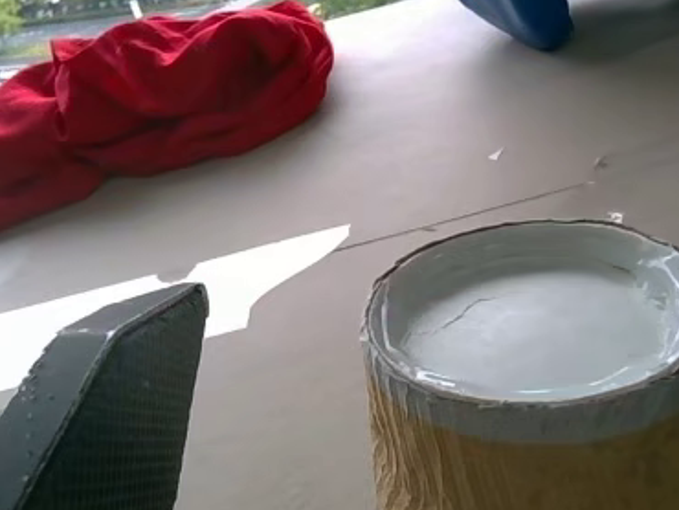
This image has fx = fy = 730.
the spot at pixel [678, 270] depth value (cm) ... 9.7
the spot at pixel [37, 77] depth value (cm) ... 42.3
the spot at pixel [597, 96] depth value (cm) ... 36.7
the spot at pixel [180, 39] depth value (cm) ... 42.7
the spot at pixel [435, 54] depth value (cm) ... 49.0
